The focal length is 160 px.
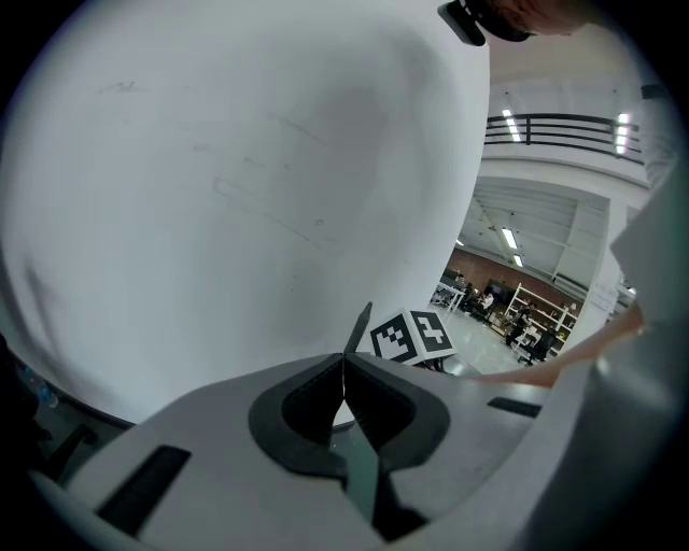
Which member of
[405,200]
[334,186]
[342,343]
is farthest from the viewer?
[342,343]

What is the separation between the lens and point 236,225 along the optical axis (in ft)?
0.673

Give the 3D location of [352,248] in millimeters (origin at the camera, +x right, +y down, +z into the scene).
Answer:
(22, -52, 296)

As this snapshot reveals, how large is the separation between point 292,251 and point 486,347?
15.709 ft

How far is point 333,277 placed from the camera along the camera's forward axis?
0.995ft

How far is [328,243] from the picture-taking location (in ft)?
0.900

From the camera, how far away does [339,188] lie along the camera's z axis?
0.243 meters

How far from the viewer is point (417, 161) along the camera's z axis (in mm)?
272

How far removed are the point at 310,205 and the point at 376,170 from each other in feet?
0.436

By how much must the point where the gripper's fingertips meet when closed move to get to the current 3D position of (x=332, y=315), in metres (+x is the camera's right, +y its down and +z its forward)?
(-0.026, 0.031, 0.228)

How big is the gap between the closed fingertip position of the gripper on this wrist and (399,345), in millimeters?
102

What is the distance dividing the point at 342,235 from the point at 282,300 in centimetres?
15.9

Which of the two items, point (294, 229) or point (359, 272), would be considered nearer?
point (294, 229)

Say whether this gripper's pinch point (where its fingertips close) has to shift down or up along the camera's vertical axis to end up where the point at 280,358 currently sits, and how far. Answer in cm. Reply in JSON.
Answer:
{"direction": "down", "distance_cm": 13.1}

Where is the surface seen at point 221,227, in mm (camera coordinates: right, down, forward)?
(-171, -70, 197)

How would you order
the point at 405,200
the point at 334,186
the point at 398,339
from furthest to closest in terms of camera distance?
the point at 405,200 > the point at 334,186 > the point at 398,339

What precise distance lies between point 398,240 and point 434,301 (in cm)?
570.7

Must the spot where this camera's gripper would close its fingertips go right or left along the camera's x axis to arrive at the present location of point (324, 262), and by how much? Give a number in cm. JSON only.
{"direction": "left", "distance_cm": 3.7}

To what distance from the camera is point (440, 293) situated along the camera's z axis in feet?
16.698

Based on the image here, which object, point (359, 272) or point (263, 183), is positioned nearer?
point (263, 183)

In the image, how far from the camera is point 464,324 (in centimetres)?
397.4

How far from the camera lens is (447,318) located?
4.031m

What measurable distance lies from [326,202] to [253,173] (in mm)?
117

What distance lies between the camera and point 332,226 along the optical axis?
10.41 inches

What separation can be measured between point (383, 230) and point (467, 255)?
23.487ft

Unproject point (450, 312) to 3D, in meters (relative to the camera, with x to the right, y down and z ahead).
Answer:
(3.531, 1.174, 4.585)

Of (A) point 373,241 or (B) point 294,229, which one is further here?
(A) point 373,241
